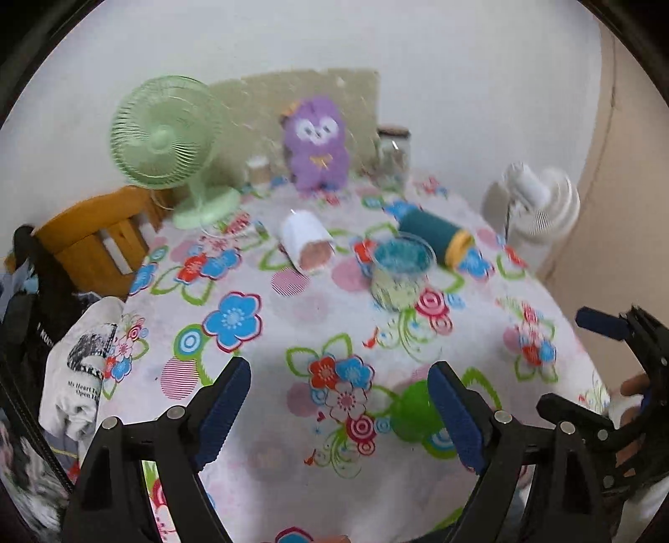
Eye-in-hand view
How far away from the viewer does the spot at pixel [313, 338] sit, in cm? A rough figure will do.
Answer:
30 cm
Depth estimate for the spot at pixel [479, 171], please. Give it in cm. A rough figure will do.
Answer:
71 cm
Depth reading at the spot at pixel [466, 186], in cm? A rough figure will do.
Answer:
75 cm
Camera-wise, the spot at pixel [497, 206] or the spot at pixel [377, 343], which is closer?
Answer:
the spot at pixel [377, 343]
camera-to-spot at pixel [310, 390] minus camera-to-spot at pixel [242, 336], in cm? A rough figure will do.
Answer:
-5 cm
